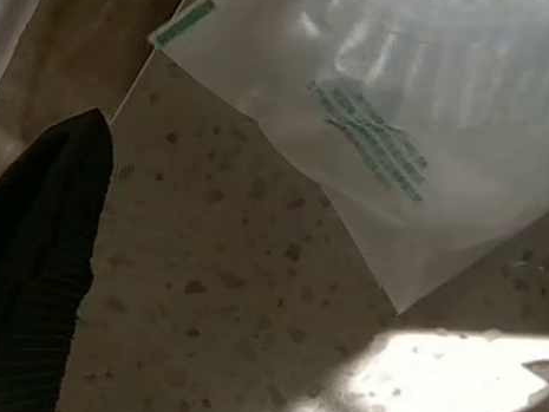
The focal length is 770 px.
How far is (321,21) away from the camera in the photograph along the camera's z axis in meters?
0.125

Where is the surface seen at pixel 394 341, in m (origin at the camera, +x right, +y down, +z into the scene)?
(0.025, 0.027, 0.155)

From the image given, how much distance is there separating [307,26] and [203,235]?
4.8 centimetres

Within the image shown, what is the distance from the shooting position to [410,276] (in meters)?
0.149

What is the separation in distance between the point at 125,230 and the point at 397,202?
0.054 m

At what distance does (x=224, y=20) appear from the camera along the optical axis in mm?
130

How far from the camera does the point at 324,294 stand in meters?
0.154

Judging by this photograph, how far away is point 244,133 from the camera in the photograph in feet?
0.471

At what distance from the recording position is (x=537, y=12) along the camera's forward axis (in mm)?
124

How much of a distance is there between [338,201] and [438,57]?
0.033 m

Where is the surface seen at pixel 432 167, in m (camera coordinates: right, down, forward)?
(0.028, -0.007, 0.134)

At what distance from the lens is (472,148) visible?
0.133m

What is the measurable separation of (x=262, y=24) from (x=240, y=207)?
1.48 inches

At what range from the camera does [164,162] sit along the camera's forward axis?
148 millimetres

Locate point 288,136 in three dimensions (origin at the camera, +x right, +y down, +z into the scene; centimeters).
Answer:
(0.3, -1.3, 13.8)

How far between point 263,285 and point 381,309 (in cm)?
2.4

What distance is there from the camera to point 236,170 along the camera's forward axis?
0.480 feet
